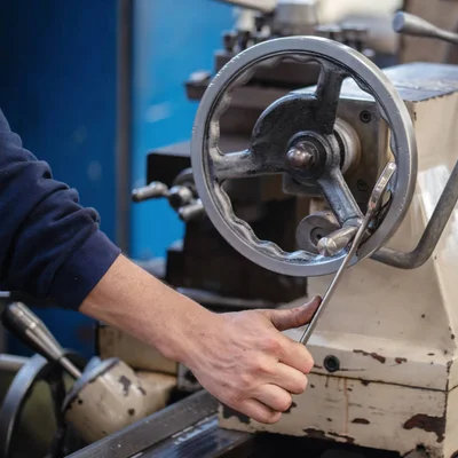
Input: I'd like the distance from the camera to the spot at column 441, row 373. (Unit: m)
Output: ~1.43 metres
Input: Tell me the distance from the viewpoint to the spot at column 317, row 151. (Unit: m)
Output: ~1.37 metres
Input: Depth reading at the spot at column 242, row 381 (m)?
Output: ~1.31 metres
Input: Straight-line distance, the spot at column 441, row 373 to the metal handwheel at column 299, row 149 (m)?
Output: ~0.24 metres
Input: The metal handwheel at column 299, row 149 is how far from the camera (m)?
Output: ~1.36 metres
